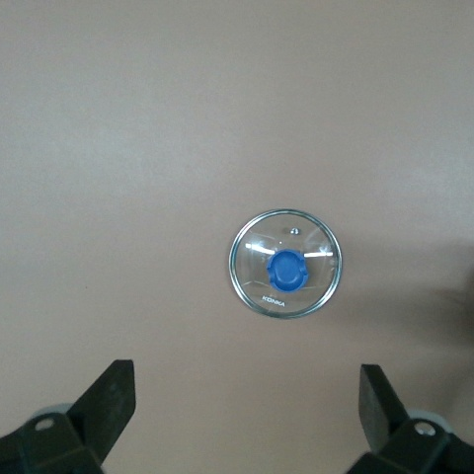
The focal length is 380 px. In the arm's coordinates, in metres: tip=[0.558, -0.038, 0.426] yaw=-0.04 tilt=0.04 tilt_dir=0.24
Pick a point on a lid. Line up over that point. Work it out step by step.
Lid: pixel (284, 257)
Where the gripper would land: (255, 260)
Error right in the picture ≈ 0.042 m
Error up in the picture ≈ 0.011 m
Picture right, in the arm's axes = (cos(yaw), sin(yaw)) = (cos(-0.04), sin(-0.04)) = (0.999, -0.040)
Picture up, in the arm's axes = (-sin(yaw), cos(yaw)) = (0.040, 0.999)
Move = error right × picture right + error up × picture up = 0.042 × (0.999, -0.040) + 0.011 × (0.040, 0.999) = (0.042, 0.009) m
Goal = tip + move = (0.558, -0.038) + (0.042, 0.009) = (0.600, -0.029) m
Distance to move = √(0.042² + 0.009²) = 0.043 m
Lined up before moving (within 0.02 m)? 0.043 ≥ 0.02, so no
